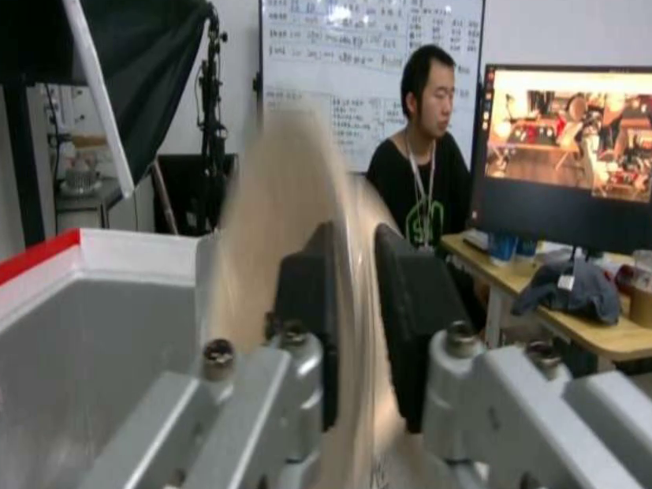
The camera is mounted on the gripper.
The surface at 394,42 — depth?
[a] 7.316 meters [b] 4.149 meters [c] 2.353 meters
c

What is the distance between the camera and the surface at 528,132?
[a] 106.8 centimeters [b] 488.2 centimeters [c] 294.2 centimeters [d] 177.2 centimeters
a

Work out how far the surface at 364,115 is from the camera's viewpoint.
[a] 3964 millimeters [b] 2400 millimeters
b

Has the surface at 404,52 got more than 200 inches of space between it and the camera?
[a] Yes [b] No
b

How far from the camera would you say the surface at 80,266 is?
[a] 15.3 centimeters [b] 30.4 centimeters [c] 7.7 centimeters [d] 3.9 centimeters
b

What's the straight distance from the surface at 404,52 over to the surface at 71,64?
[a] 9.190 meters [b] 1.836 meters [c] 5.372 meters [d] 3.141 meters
b

